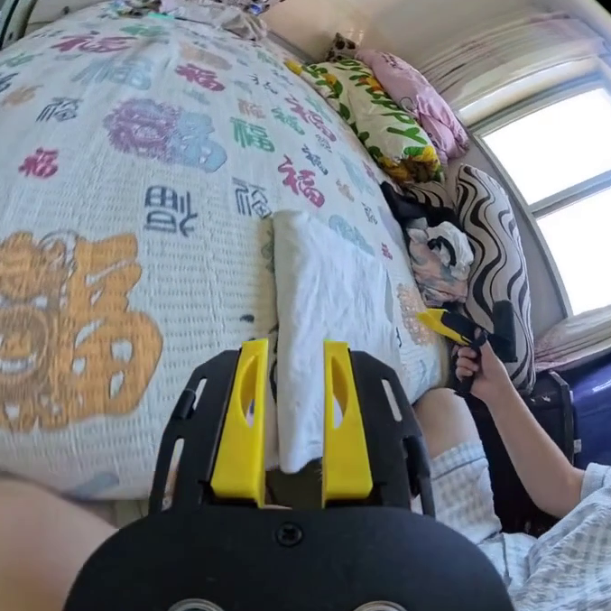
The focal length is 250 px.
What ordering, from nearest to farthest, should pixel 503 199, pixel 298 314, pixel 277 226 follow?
pixel 298 314
pixel 277 226
pixel 503 199

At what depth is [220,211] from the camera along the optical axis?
0.28m

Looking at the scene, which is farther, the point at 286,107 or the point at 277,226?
the point at 286,107

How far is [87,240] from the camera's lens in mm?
169

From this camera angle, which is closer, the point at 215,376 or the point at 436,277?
the point at 215,376

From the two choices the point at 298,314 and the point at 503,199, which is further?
the point at 503,199

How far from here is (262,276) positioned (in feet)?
0.97

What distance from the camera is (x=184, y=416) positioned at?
75 mm

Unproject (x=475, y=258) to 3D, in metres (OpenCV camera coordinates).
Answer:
(0.557, -0.167, 0.730)

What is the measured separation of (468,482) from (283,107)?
900mm

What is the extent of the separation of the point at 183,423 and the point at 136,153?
31.4 cm

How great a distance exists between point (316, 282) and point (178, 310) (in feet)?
0.55

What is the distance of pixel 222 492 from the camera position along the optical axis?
0.05 m

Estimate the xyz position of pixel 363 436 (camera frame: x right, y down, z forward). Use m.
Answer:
(0.018, 0.040, 0.071)

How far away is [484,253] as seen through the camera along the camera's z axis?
0.71 metres

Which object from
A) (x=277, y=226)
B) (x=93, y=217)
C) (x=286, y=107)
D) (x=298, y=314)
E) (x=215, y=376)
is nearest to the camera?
(x=215, y=376)

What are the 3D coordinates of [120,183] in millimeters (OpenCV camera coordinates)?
(-190, -134, 208)

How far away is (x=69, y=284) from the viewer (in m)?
0.15

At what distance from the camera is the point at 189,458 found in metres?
0.06

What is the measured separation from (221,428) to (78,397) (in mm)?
150

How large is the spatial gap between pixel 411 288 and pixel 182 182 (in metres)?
0.57

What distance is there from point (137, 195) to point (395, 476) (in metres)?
0.30

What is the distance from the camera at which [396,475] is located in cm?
5.8
